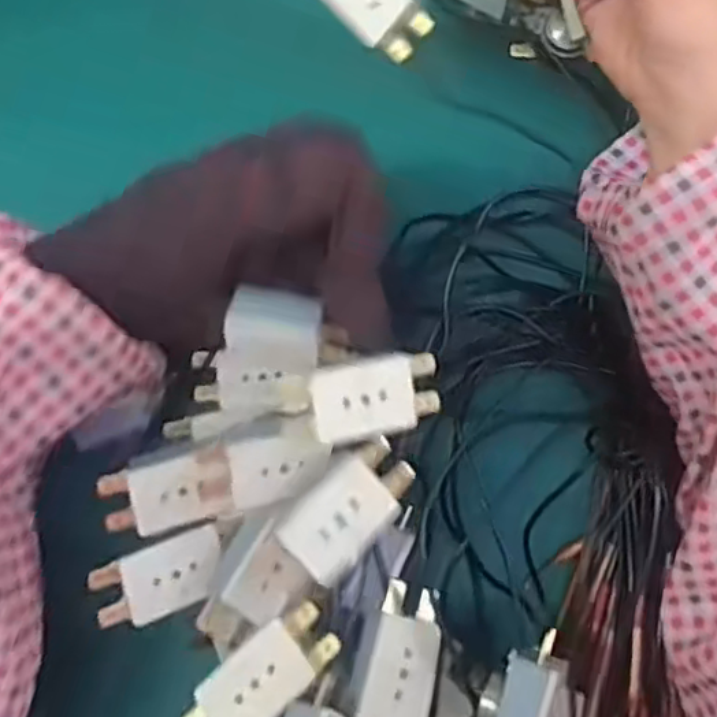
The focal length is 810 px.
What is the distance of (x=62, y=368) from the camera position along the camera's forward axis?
330 millimetres

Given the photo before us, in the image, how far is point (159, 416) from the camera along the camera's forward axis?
39.6 cm

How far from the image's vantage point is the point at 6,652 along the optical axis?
13.06 inches

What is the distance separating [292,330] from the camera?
13.95 inches

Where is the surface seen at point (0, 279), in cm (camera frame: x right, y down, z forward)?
(-12.4, -3.3, 31.5)

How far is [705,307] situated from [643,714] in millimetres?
171

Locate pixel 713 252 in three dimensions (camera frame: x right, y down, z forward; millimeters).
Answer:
(128, -38, 271)

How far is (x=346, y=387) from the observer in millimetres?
316

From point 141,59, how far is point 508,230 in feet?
0.985

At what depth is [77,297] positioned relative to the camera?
0.323 meters

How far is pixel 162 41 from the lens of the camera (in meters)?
0.543

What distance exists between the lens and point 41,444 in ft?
1.113

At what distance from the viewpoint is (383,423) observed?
320 millimetres

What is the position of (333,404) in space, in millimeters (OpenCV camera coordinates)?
(-7, 13, 316)
